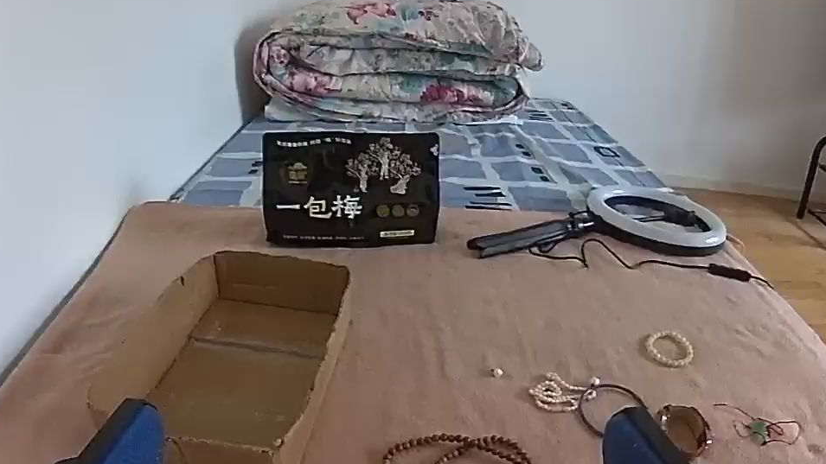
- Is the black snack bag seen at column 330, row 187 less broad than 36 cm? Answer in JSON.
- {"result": true}
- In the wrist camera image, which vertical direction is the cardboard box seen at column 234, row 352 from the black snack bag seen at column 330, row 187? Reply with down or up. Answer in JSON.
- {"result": "down"}
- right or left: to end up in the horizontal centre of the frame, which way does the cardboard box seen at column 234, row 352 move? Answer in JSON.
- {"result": "right"}
